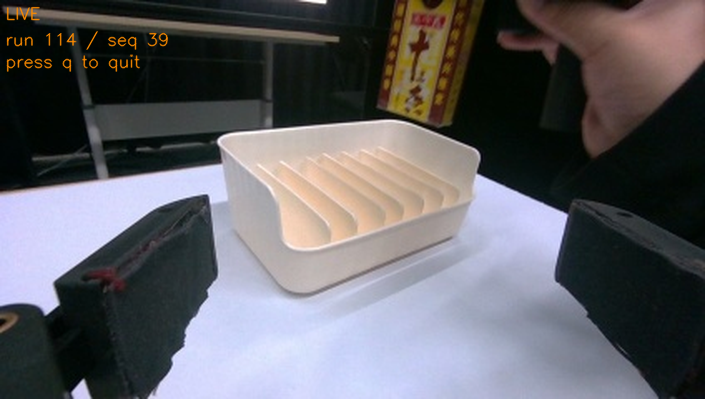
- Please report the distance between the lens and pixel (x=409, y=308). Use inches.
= 11.3
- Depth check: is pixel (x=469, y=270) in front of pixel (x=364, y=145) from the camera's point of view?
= Yes.
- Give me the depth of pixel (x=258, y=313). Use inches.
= 10.4
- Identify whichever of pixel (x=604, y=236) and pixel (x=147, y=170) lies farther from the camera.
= pixel (x=147, y=170)
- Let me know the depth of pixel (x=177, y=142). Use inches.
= 83.4
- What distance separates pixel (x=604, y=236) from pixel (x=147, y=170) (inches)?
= 81.8
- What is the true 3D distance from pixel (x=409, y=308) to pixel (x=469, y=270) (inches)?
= 3.5
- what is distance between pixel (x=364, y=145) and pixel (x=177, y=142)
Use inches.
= 79.1
